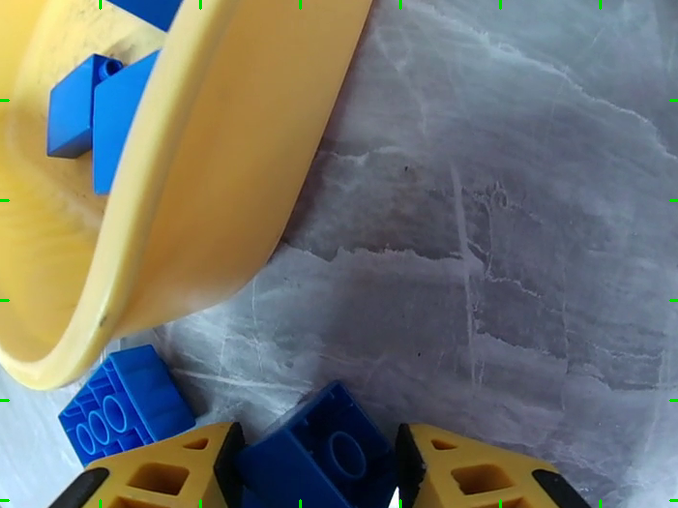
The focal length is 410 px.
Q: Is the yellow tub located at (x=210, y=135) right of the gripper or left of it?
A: Left
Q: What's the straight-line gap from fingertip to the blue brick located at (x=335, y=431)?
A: 0.006m
